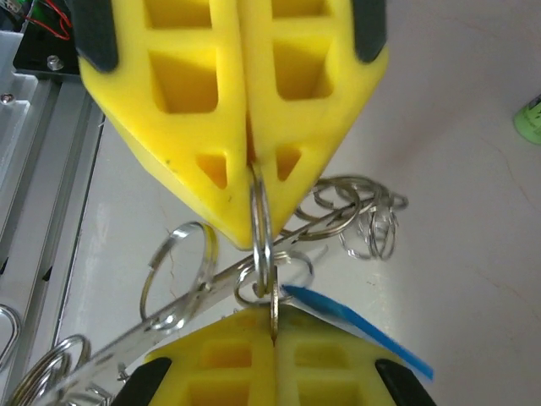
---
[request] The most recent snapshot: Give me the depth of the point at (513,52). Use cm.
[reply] 44.9 centimeters
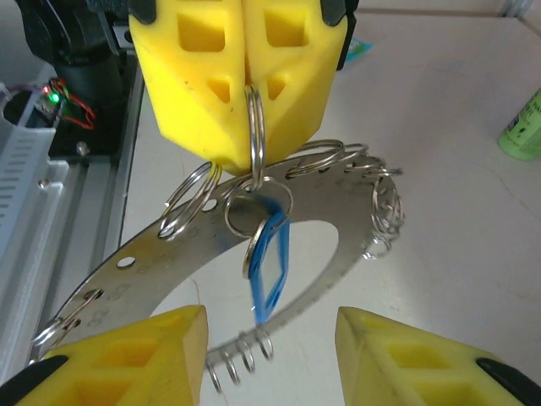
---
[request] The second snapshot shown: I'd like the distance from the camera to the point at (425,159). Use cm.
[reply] 38.8 centimeters
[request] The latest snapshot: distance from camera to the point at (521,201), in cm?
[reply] 36.1 centimeters
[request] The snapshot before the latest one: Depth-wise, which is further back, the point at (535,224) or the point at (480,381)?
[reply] the point at (535,224)
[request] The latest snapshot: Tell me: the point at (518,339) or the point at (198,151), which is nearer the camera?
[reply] the point at (198,151)
